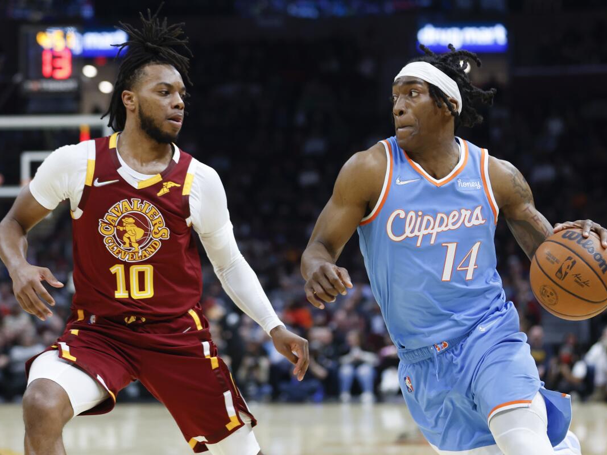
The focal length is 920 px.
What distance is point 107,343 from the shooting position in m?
4.01

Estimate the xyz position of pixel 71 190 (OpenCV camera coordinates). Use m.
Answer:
(-1.03, -0.17, 4.07)

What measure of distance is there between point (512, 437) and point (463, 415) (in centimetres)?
35

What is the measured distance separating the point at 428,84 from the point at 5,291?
12.6m

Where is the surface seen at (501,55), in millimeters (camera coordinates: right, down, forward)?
(4241, -3687, 19582)

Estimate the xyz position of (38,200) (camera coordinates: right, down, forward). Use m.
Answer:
(-1.18, -0.12, 4.09)

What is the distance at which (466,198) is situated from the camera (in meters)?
4.11

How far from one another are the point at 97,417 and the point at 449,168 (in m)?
8.68

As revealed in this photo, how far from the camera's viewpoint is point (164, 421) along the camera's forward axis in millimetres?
11324

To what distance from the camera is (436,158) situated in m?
4.22

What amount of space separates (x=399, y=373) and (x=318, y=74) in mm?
17921

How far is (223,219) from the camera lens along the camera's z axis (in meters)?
4.28

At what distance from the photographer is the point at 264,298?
4.37 m

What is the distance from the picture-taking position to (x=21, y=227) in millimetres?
4090

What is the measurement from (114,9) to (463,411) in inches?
704

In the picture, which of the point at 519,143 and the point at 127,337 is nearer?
the point at 127,337

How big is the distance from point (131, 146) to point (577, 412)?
9.09m

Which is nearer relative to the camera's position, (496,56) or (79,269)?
(79,269)

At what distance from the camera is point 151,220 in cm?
406

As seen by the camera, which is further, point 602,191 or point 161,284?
point 602,191

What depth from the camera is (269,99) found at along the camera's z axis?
21568mm
